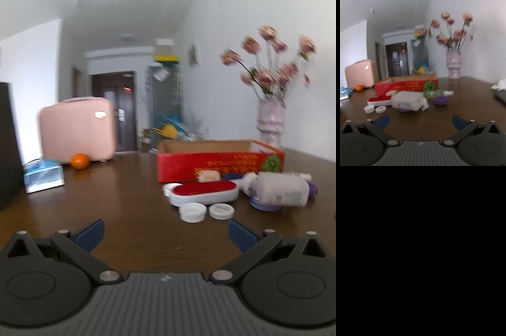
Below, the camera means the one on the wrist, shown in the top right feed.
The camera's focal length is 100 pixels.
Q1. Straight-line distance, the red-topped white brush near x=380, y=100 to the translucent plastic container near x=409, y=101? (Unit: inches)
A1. About 6.1 inches

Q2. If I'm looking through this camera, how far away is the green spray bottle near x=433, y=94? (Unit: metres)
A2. About 0.380 metres

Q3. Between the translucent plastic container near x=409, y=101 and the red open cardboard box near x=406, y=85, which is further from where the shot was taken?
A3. The red open cardboard box

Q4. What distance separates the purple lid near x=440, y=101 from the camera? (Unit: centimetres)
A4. About 31.0 centimetres

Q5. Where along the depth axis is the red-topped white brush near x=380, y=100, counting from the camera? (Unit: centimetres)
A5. About 34.4 centimetres

